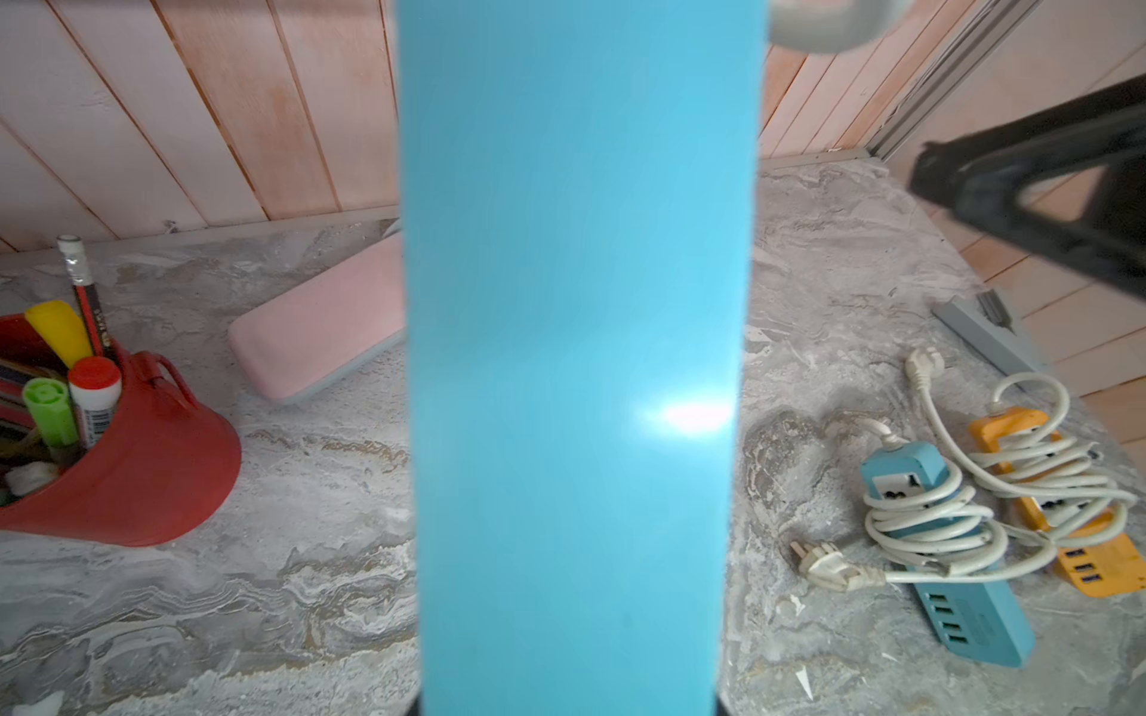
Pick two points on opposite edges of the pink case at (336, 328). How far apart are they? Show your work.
Real span ≈ 7.5 cm
Opposite edges: (310, 280), (357, 367)
Span in the image = √((357 − 310)² + (367 − 280)²) = 99 px
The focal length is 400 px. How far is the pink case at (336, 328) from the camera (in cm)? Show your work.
Distance from the camera = focal length × real span / span in the image = 400 × 7.5 / 99 = 30.3 cm
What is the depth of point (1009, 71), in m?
0.526
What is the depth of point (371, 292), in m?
0.315
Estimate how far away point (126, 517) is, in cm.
21.4
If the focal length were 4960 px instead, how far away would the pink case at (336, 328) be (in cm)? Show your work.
Distance from the camera = focal length × real span / span in the image = 4960 × 7.5 / 99 = 375.8 cm
